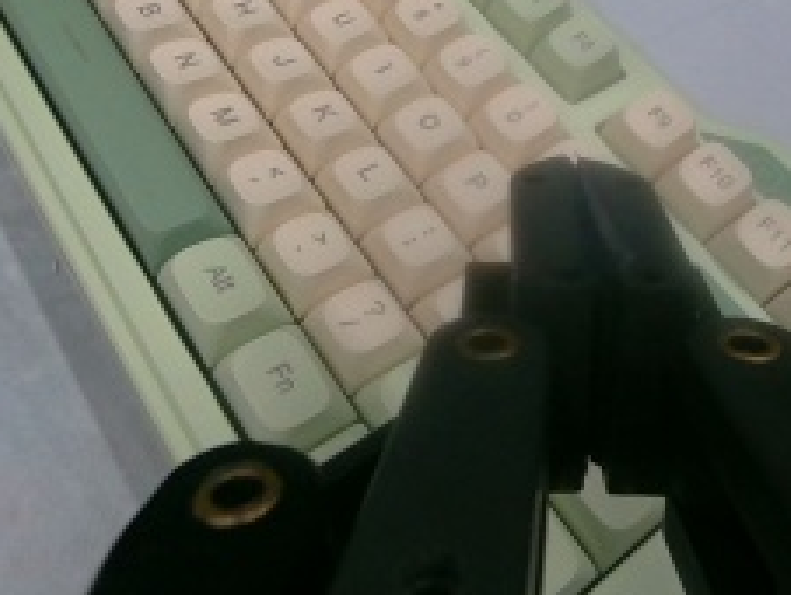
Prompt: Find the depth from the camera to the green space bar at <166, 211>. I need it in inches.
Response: The camera is 5.9 inches from the green space bar at <166, 211>.

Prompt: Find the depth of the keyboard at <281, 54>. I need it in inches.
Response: The camera is 7.0 inches from the keyboard at <281, 54>.

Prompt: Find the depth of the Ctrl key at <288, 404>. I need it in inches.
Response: The camera is 5.2 inches from the Ctrl key at <288, 404>.

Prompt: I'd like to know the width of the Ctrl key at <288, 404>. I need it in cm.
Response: 1.7 centimetres, roughly.

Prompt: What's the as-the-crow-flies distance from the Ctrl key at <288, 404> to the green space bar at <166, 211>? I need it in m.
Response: It's about 0.048 metres.

